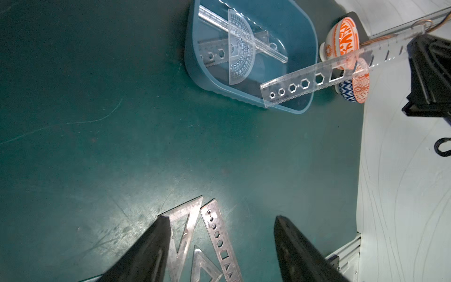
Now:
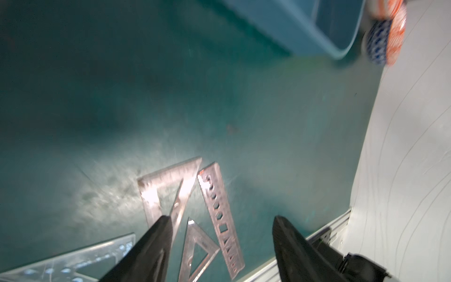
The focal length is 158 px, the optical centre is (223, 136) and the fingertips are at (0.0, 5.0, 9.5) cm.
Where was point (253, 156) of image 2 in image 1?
[246, 191]
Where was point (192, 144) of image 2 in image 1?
[196, 187]
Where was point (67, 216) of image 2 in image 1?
[113, 244]
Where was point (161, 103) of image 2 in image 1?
[173, 160]
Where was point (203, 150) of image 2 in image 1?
[204, 191]
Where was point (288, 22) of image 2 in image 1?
[255, 102]
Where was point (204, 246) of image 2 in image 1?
[209, 271]
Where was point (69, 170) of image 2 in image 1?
[115, 211]
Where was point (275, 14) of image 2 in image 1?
[245, 98]
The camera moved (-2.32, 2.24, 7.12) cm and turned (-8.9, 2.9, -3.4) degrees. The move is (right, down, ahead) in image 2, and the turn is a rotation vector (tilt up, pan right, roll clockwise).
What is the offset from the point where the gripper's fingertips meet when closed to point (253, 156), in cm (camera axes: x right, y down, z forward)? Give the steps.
In image 1: (246, 191)
Lens distortion: small
Without the rotation = (246, 191) rotated by (8.9, -2.9, 3.4) degrees = (235, 165)
Shift in x = 235 - 253 = -18 px
Pixels from centre = 235 - 223 = 12 px
Depth = (focal length * move right - pixels from centre * move ahead) / shift = (158 * (-2.32) - 12 * 7.12) / (-18) = (-366.56 - 85.44) / (-18) = -452 / (-18) = 25.1 cm
Right of the camera ~ 4.8 cm
Down from the camera ~ 3.0 cm
Offset = (right, down, depth) - fingertips = (4.8, 3.0, 25.1) - (0.0, 5.0, 9.5) = (4.8, -2.0, 15.6) cm
Would the fingertips close on that exact spot? no
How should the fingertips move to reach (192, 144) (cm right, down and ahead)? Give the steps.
In image 1: (196, 187)
Lens distortion: small, but non-square pixels can throw off triangulation
Estimated depth ~ 17.8 cm
Right of the camera = (x - centre x) * depth / focal length = (192 - 223) * 17.8 / 158 = -3.5 cm
Down from the camera = (y - centre y) * depth / focal length = (144 - 136) * 17.8 / 158 = 0.9 cm
Offset = (right, down, depth) - fingertips = (-3.5, 0.9, 17.8) - (0.0, 5.0, 9.5) = (-3.5, -4.1, 8.3) cm
Would the fingertips close on that exact spot? no
